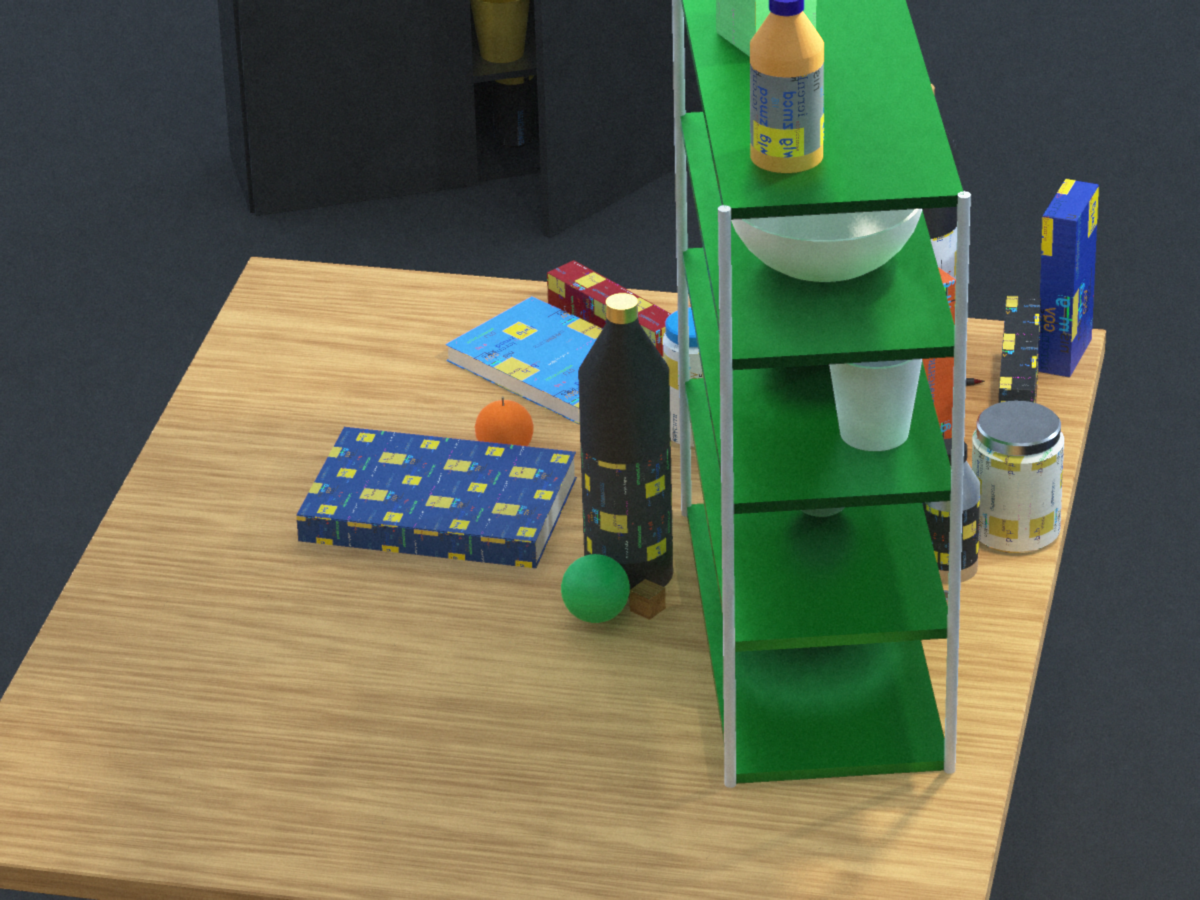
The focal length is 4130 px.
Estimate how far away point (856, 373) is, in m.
3.64
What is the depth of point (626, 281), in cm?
581.5
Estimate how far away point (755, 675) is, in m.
3.91
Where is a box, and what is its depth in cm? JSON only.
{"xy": [1067, 277], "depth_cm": 431.0}
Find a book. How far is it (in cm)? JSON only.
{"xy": [530, 354], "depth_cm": 440.1}
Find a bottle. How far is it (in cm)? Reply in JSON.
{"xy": [626, 447], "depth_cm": 395.5}
